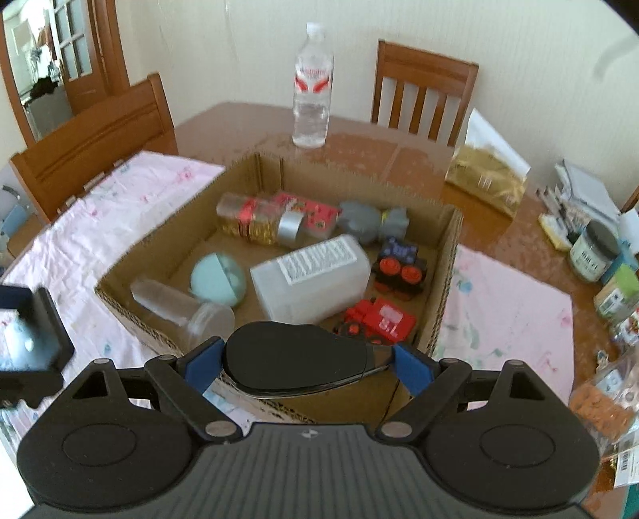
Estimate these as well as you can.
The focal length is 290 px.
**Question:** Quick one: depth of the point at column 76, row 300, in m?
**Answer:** about 0.273m

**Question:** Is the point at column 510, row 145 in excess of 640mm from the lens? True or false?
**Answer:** true

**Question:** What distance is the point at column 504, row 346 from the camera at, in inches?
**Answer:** about 9.9in

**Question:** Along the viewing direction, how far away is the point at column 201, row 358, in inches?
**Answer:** about 4.4in

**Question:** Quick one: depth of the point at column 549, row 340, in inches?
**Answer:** about 9.9in

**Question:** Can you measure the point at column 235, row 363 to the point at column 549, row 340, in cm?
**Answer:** about 33.4cm

